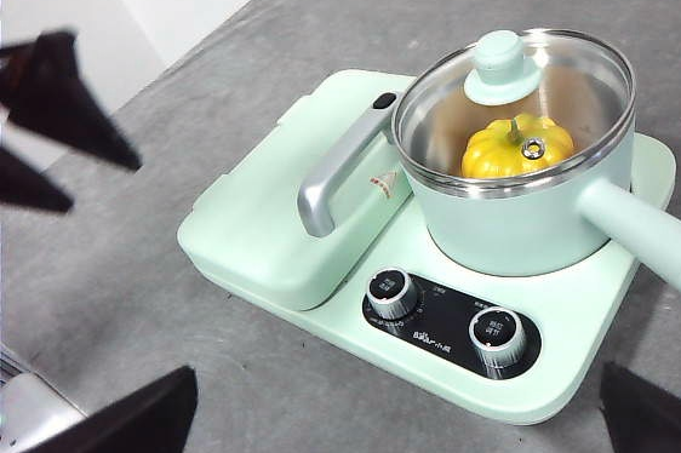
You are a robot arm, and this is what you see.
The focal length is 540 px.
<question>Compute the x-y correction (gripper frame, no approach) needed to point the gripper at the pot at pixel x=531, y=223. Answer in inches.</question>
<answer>3.2 inches right, 1.3 inches down.</answer>
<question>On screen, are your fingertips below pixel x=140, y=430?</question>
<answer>No.</answer>
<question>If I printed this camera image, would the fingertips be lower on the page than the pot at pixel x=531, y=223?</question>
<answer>Yes.</answer>
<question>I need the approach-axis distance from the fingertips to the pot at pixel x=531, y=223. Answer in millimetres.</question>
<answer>~216 millimetres.</answer>
